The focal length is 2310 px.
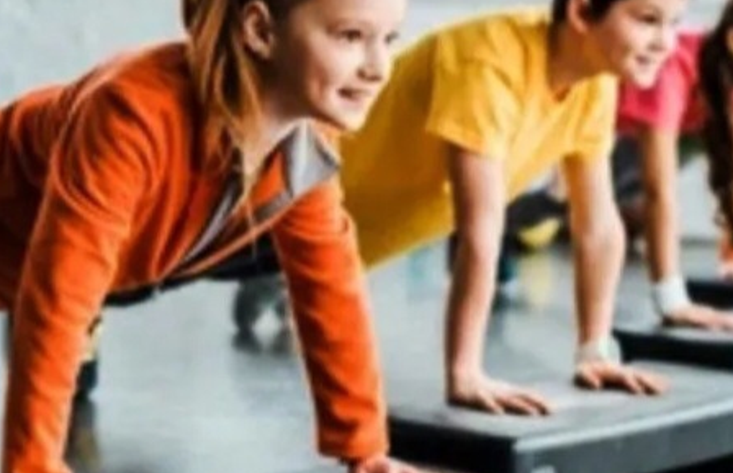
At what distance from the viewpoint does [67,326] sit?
80.8 inches

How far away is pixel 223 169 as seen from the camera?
2.19 m

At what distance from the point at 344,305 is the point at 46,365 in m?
0.40

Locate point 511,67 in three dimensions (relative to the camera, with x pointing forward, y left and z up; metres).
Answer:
(3.00, -0.19, 0.22)

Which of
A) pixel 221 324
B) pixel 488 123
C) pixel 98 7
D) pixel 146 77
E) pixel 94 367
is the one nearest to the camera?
pixel 146 77

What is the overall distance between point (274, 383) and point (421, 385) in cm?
25

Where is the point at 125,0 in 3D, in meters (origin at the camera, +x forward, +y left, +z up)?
(6.51, 0.68, 0.67)

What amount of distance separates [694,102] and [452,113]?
1454 millimetres

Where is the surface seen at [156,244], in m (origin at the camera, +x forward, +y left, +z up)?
(2.28, 0.21, -0.01)

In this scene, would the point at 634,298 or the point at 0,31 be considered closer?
the point at 634,298

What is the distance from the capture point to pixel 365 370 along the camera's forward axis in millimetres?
2364

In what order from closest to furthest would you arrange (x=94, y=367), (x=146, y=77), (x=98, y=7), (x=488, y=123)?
1. (x=146, y=77)
2. (x=488, y=123)
3. (x=94, y=367)
4. (x=98, y=7)

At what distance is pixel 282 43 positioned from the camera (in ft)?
7.03

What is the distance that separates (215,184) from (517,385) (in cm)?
96

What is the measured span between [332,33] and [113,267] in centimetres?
30

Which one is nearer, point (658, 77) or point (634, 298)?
point (658, 77)

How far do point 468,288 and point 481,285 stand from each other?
0.06 feet

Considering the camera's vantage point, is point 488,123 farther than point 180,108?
Yes

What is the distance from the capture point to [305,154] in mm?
2278

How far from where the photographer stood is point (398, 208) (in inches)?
131

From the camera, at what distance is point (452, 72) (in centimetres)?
301

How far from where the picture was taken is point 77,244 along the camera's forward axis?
206 cm

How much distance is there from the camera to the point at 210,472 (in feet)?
10.4
